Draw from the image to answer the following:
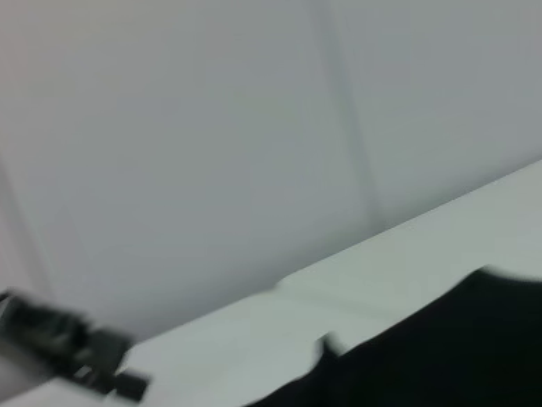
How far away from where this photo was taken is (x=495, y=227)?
35.13 inches

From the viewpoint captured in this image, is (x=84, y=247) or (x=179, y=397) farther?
(x=84, y=247)

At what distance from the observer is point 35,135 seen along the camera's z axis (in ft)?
2.736

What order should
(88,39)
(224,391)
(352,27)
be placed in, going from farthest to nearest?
(352,27) > (88,39) > (224,391)

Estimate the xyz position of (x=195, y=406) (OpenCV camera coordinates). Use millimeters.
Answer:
(-58, 156, 640)

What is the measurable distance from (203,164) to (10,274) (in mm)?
227

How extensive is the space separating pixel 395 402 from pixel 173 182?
42.2 centimetres

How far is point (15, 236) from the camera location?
32.66 inches

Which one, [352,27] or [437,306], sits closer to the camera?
[437,306]

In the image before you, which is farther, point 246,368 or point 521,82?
point 521,82

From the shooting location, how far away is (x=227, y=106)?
0.920 metres

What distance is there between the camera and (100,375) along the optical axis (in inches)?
23.36

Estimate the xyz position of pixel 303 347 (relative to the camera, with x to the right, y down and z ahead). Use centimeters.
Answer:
(2.7, 12.1, 69.8)

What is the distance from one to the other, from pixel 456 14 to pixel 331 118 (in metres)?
0.219

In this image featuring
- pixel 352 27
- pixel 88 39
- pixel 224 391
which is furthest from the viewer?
pixel 352 27

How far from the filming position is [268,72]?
93.9 centimetres

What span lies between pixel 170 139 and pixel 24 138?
14.6 cm

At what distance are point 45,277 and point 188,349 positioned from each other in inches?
6.90

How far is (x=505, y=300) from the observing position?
680 mm

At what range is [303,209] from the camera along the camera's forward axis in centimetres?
97.4

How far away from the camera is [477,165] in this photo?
3.569 ft

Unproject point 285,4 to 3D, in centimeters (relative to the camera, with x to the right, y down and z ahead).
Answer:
(1.6, -21.8, 94.2)

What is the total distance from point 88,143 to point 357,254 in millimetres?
309
